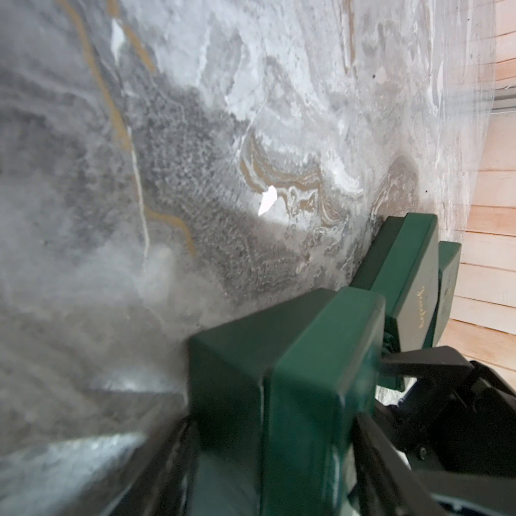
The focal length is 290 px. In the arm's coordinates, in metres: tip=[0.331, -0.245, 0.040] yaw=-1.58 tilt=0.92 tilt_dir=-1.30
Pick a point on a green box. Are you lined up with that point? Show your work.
Green box: pixel (298, 379)
Where the gripper would land, going straight down: (275, 427)
Gap right in the picture ≈ -0.007 m (as if seen from straight overhead; perspective puts the point's pixel right of the landing spot)
Gap up in the picture ≈ 0.027 m
Picture right, in the arm's axes = (cos(yaw), sin(yaw)) = (cos(-1.58), sin(-1.58)) = (-0.009, -1.000)
Picture up, in the arm's axes = (-sin(yaw), cos(yaw)) = (1.000, -0.009)
Move = gap right × picture right + gap up × picture up = -0.007 × (-0.009, -1.000) + 0.027 × (1.000, -0.009) = (0.027, 0.007) m
Target = tip + move = (0.331, -0.245) + (0.027, 0.007) = (0.358, -0.238) m
Length of the move = √(0.027² + 0.007²) = 0.028 m
Lined up (within 0.02 m)? 0.028 ≥ 0.02, so no
